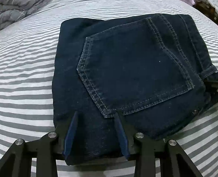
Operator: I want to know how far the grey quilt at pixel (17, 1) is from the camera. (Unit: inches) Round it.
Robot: 15 inches
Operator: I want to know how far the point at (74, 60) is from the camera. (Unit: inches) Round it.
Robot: 6 inches
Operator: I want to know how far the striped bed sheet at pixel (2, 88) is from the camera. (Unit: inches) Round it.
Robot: 6 inches
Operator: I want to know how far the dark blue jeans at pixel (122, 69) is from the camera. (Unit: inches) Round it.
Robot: 6 inches
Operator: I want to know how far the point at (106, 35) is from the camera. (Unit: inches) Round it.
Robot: 7 inches
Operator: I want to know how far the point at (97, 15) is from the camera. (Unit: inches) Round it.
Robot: 13 inches
